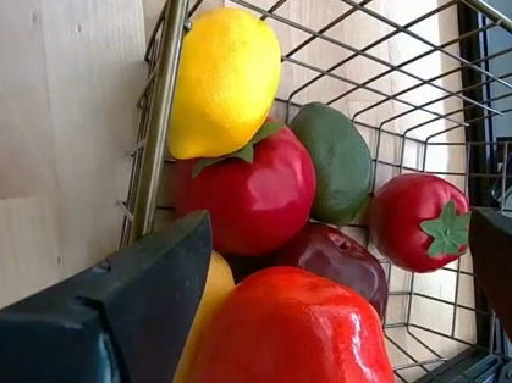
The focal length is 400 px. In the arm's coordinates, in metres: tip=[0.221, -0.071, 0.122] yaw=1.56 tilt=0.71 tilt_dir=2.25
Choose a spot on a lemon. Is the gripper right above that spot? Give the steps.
Lemon: at (224, 78)
Going straight down, the gripper lands at: (222, 214)
Offset right in the picture: about -0.010 m
Offset up in the picture: about 0.055 m
Picture right, in the arm's axes = (cos(yaw), sin(yaw)) = (cos(1.56), sin(1.56)) = (0.011, 1.000)
Picture up, in the arm's axes = (-sin(yaw), cos(yaw)) = (-1.000, 0.011)
Move = offset right * picture right + offset up * picture up = -0.010 * (0.011, 1.000) + 0.055 * (-1.000, 0.011) = (-0.055, -0.009) m
New position = tip + move = (0.221, -0.071) + (-0.055, -0.009) = (0.166, -0.080) m
Length of the move = sqrt((-0.055)^2 + (-0.009)^2) = 0.056 m
Lined up (within 0.02 m)? 0.056 >= 0.02, so no
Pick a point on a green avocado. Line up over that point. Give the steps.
Green avocado: at (334, 162)
Going straight down, the gripper lands at: (222, 214)
Offset right in the picture: about 0.072 m
Offset up in the picture: about 0.027 m
Picture right, in the arm's axes = (cos(yaw), sin(yaw)) = (cos(1.56), sin(1.56)) = (0.011, 1.000)
Picture up, in the arm's axes = (-sin(yaw), cos(yaw)) = (-1.000, 0.011)
Move = offset right * picture right + offset up * picture up = 0.072 * (0.011, 1.000) + 0.027 * (-1.000, 0.011) = (-0.026, 0.072) m
New position = tip + move = (0.221, -0.071) + (-0.026, 0.072) = (0.195, 0.001) m
Length of the move = sqrt((-0.026)^2 + 0.072^2) = 0.077 m
Lined up already (within 0.02 m)? 0.077 >= 0.02, so no
